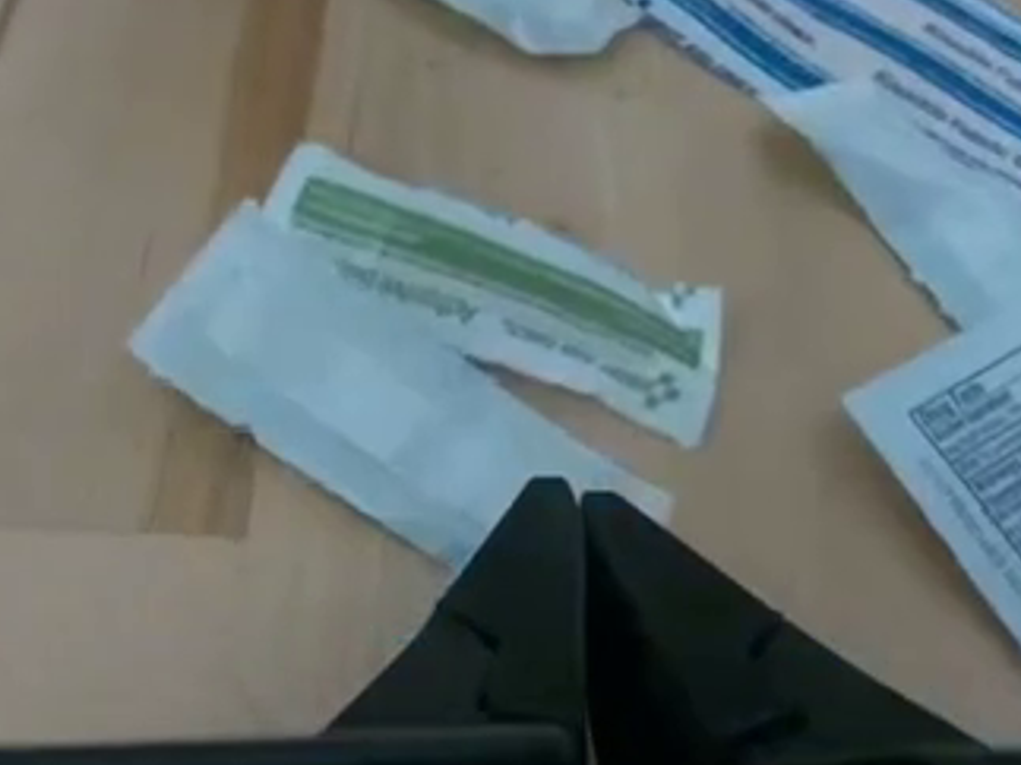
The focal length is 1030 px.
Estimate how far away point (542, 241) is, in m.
0.135
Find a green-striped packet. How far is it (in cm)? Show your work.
Pixel: (519, 295)
Opposite edges: (274, 191), (715, 374)
Span in the image = √((715 − 274)² + (374 − 191)²) = 477 px
True span ≈ 6.1 cm
Depth = focal length × true span / span in the image = 1030 × 6.1 / 477 = 13.2 cm
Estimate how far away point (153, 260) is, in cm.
12.5
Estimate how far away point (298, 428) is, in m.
0.115
